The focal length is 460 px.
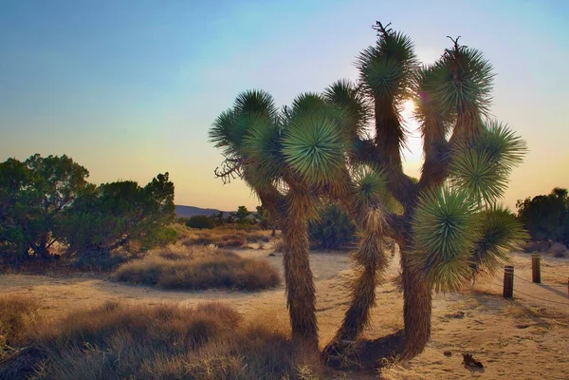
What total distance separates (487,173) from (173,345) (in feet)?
16.2

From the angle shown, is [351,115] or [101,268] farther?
[101,268]

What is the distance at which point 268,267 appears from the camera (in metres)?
15.4

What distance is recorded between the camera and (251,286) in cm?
1388

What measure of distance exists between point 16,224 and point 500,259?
1631cm

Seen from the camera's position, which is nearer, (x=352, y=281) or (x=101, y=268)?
(x=352, y=281)

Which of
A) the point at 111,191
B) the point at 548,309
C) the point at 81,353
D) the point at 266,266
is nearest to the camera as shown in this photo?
the point at 81,353

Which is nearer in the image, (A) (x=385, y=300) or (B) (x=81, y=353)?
(B) (x=81, y=353)

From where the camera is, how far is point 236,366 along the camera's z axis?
532cm

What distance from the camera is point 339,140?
668 cm

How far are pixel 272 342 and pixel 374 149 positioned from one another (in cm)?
366

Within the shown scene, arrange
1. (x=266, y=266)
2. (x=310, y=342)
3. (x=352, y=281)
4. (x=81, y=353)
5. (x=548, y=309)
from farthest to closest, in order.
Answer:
1. (x=266, y=266)
2. (x=548, y=309)
3. (x=352, y=281)
4. (x=310, y=342)
5. (x=81, y=353)

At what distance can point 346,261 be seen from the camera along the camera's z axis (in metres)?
20.8

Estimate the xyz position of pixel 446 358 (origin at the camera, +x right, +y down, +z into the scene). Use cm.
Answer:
(265, 276, 747)

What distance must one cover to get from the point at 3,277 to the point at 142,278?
4037 millimetres

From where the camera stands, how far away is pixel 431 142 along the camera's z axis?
737cm

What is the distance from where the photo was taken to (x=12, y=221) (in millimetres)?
16609

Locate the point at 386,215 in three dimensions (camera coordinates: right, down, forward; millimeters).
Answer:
(1545, 381, 6914)

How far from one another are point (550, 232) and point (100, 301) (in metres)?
25.3

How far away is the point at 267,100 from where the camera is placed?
8492 millimetres

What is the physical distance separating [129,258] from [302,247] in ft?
41.5

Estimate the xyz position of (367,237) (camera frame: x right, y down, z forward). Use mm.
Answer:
(1297, 749, 7133)

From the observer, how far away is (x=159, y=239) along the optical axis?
19.7 m
